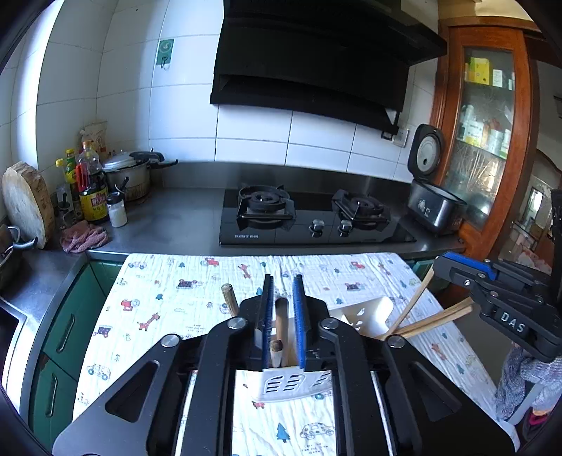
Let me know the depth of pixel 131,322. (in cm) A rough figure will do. about 30 centimetres
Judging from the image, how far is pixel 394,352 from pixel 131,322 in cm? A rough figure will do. about 43 centimetres
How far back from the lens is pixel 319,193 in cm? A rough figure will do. about 106 centimetres
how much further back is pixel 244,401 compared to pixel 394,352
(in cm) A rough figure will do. about 18 centimetres
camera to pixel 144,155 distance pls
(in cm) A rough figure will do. about 67 centimetres
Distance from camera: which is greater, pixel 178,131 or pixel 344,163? pixel 344,163
